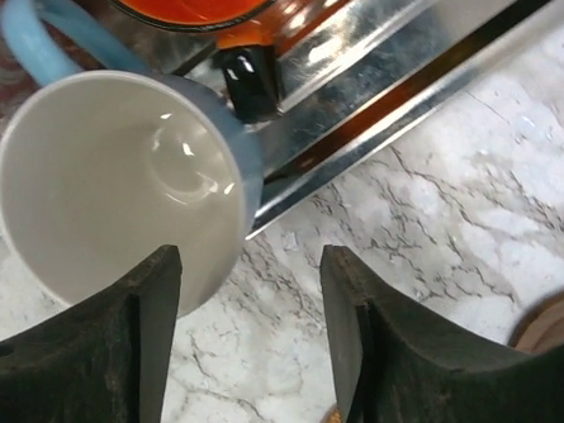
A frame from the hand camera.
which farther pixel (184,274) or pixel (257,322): Pixel (257,322)
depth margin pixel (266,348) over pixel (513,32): 0.06 metres
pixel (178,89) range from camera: 0.15 metres
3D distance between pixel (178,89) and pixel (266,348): 0.18 metres
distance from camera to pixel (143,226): 0.22 metres
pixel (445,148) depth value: 0.24 metres
